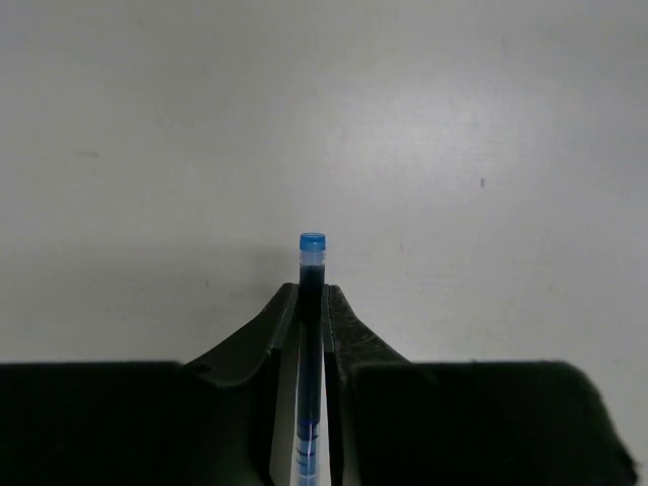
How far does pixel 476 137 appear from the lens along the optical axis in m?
0.198

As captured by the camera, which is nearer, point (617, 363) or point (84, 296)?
point (84, 296)

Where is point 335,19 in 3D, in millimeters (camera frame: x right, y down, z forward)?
(4, -109, 188)

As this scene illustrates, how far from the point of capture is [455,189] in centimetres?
19.9

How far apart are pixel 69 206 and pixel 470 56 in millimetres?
208

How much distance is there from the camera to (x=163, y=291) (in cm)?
19.4

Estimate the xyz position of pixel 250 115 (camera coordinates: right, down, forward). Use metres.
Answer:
(-0.037, -0.064, 0.189)

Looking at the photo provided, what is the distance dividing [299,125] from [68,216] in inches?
4.69

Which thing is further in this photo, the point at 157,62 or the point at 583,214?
the point at 583,214

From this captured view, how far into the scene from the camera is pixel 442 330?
0.206 metres

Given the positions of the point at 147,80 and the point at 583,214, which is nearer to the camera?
the point at 147,80

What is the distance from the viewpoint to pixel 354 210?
0.646 feet

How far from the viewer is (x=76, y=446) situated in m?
0.030

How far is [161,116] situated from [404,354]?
168mm

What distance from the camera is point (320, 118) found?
192 millimetres

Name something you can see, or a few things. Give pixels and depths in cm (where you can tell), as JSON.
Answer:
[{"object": "worktop", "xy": [305, 101], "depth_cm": 19.0}, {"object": "pen", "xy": [312, 252]}]

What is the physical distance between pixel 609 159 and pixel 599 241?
43mm

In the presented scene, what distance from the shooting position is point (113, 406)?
0.032m
